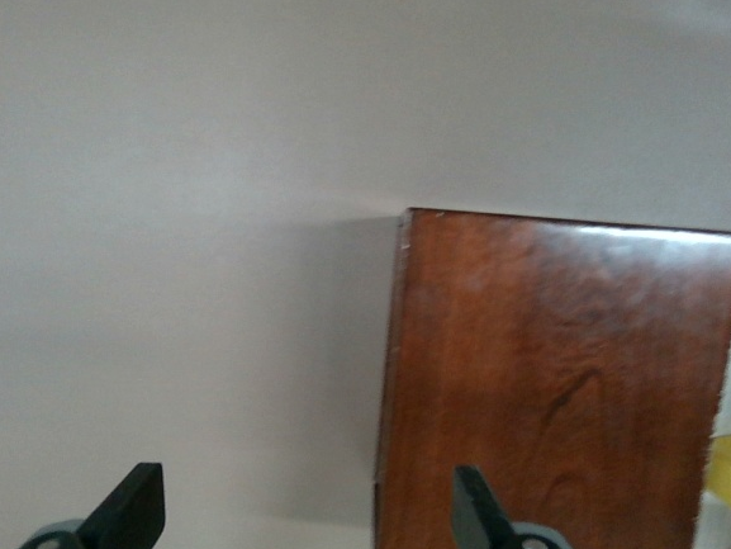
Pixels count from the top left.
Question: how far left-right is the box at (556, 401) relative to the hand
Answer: right 0.185 metres

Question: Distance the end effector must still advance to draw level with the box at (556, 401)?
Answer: 0.225 metres

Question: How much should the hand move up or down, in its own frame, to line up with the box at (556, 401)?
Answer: down 0.035 metres

